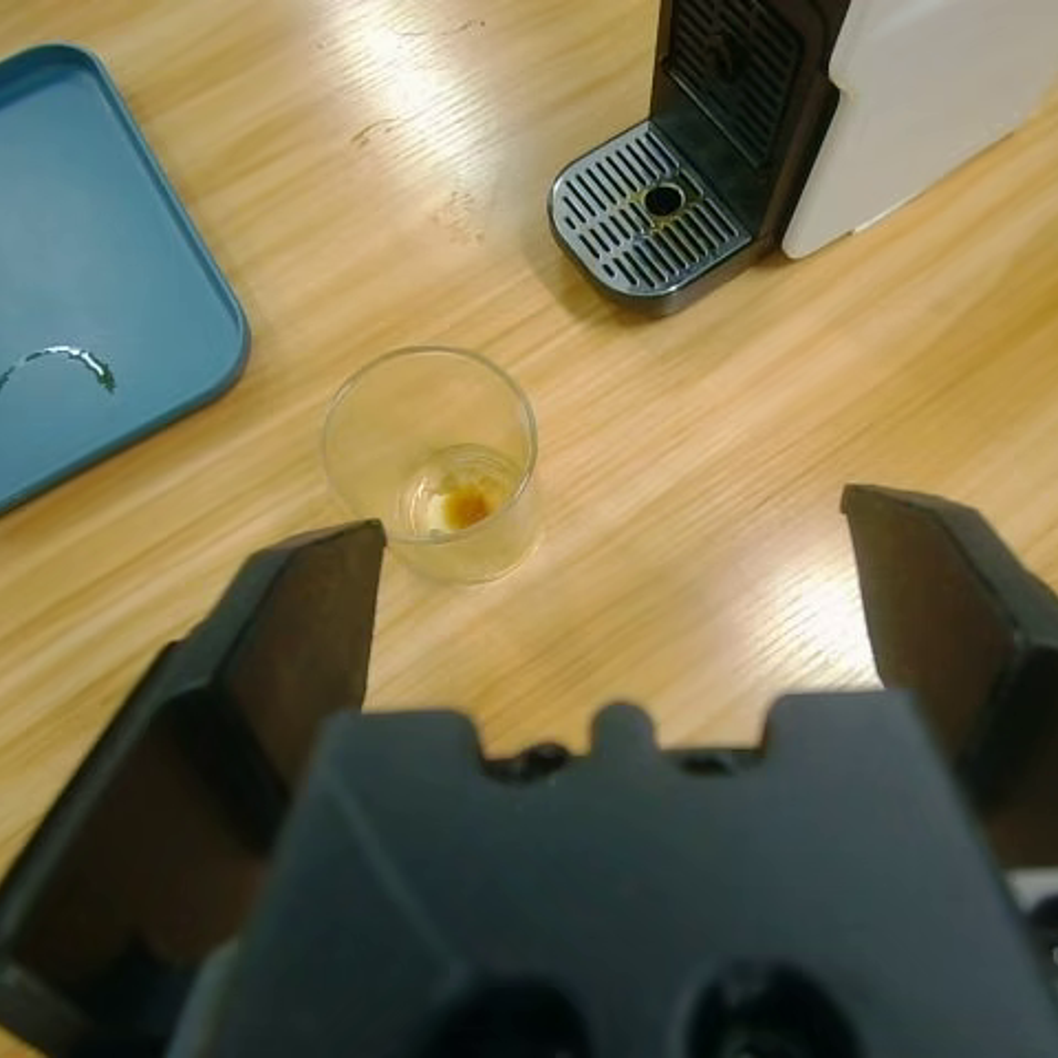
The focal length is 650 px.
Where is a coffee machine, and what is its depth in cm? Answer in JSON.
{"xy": [803, 115], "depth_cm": 24.3}
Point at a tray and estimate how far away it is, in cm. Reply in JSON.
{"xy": [65, 318], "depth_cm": 30.8}
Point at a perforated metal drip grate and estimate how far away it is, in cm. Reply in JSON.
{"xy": [638, 214], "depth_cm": 31.0}
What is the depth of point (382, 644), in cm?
28.5
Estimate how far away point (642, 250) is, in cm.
30.7
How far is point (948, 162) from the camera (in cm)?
33.7
